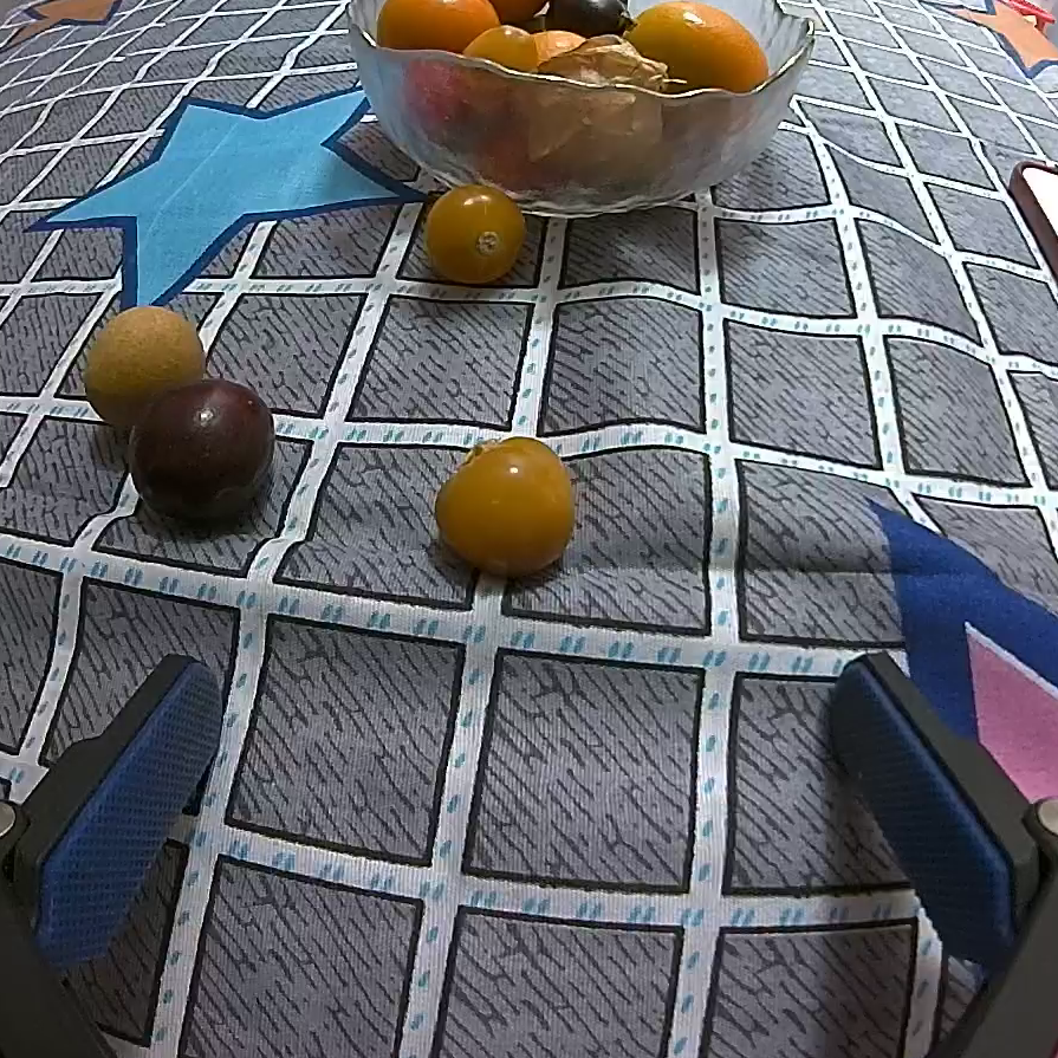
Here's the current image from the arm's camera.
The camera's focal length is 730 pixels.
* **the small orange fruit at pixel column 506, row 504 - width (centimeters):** 2
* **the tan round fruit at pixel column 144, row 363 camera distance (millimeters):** 130
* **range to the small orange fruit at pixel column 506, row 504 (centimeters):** 11
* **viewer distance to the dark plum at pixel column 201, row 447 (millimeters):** 120
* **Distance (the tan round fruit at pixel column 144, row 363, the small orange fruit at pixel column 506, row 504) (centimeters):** 8
